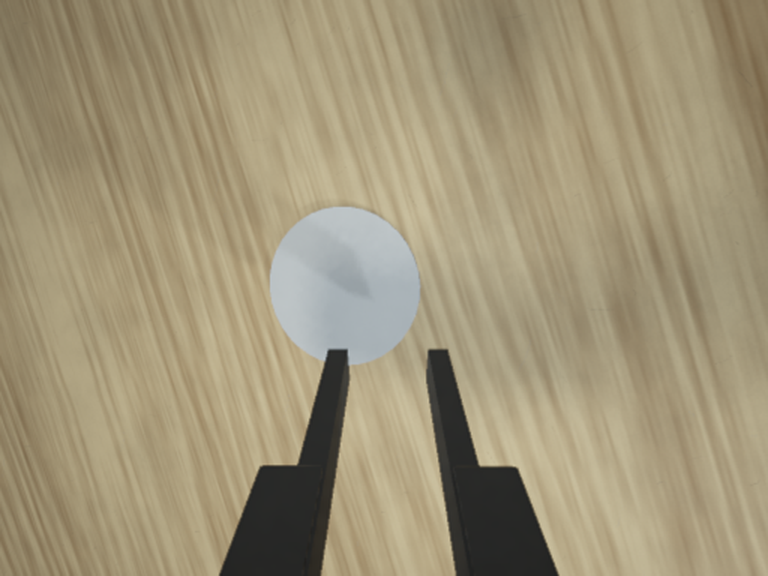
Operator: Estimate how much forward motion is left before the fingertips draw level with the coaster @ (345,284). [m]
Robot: 0.06 metres.
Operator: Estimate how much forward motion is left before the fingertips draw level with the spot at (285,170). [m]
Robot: 0.10 metres.
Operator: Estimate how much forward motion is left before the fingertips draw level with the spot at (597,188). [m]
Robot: 0.05 metres.
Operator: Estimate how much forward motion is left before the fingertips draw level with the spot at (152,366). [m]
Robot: 0.07 metres.
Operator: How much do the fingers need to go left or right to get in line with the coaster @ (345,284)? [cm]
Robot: 3 centimetres to the left.
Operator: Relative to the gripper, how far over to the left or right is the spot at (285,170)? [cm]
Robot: 7 centimetres to the left.
